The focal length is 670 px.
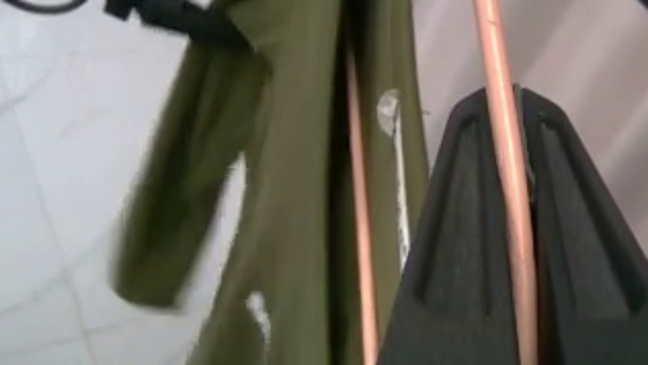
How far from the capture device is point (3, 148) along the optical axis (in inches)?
63.16

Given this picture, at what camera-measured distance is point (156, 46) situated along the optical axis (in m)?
1.98

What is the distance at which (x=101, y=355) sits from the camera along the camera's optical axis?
134.4cm

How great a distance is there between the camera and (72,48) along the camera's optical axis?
1878 millimetres

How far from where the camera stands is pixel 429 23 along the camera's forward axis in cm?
160.3

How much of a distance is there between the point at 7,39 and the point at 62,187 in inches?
20.29

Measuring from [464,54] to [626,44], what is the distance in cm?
42.0

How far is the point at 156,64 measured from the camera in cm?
192.4

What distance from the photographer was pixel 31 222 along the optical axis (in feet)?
4.92

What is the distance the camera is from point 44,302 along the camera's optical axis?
4.556 feet

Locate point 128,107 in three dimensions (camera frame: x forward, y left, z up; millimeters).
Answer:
(1789, 485, 194)

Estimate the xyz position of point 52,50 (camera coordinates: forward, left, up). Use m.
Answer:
(1.857, 0.695, 0.349)

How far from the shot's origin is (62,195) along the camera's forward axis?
156.0 cm

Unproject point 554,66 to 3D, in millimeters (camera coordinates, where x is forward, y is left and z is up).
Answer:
(1306, -477, 239)
